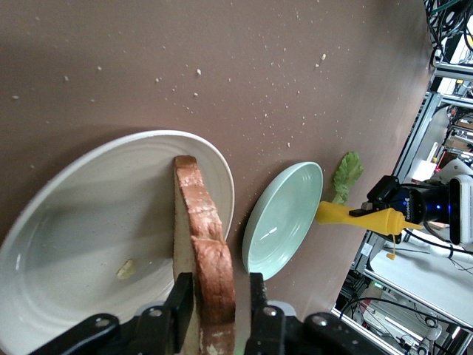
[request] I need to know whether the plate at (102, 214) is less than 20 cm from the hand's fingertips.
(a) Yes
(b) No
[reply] a
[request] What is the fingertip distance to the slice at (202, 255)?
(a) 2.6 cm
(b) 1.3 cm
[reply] a
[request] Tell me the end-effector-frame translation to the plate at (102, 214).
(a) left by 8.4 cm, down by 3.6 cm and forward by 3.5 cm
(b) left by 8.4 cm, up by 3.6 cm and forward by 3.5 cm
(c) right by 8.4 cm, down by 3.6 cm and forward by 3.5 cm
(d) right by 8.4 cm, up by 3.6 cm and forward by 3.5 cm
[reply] b
